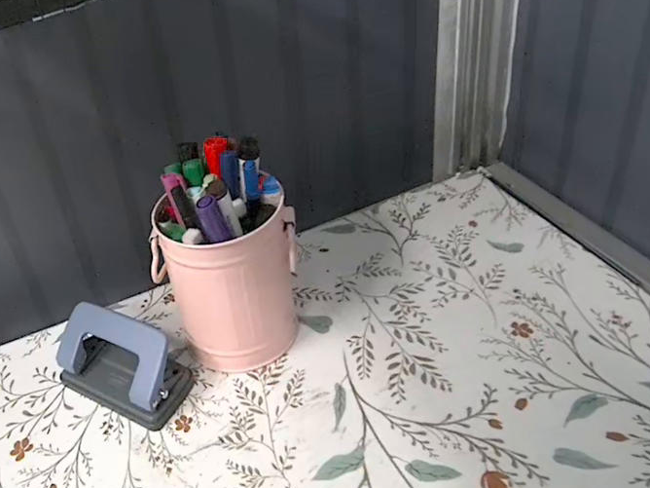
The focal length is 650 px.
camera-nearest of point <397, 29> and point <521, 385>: point <521, 385>
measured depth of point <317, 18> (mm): 614
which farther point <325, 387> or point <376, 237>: point <376, 237>
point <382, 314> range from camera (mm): 535
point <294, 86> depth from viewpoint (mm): 632
